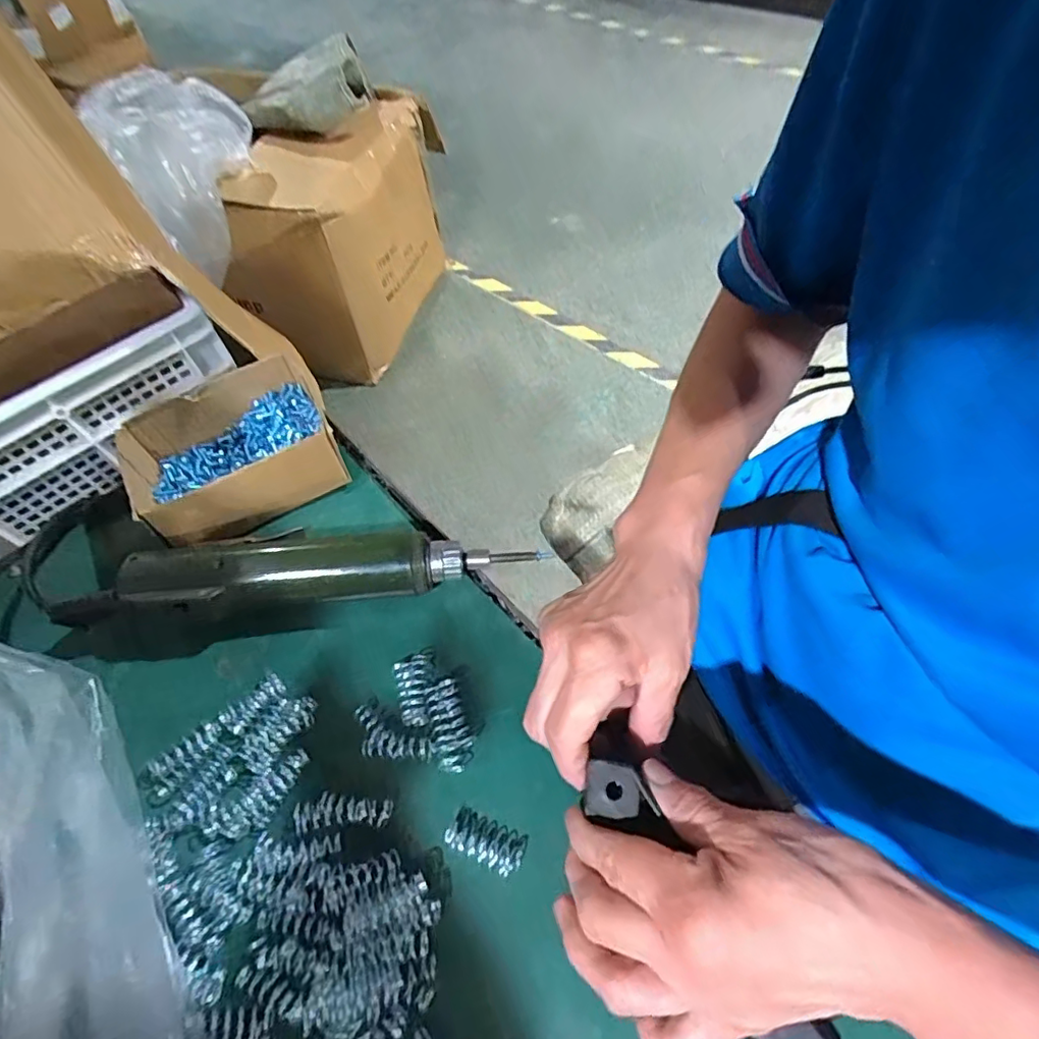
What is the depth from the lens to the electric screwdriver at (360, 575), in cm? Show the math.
Edge pixels: (115, 583), (550, 553)
Real span across the line of sight ~ 26.9 cm
Span in pixels = sqrt((550 - 115)**2 + (583 - 553)**2) = 436 px
Focal length ~ 590 px
Distance = focal length * real span / span in pixels = 590 * 26.9 / 436 = 36.4 cm
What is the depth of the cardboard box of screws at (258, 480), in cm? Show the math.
Edge pixels: (126, 494), (322, 404)
Real span across the line of sight ~ 15.0 cm
Span in pixels = sqrt((322 - 126)**2 + (494 - 404)**2) = 216 px
Distance = focal length * real span / span in pixels = 590 * 15.0 / 216 = 41.0 cm
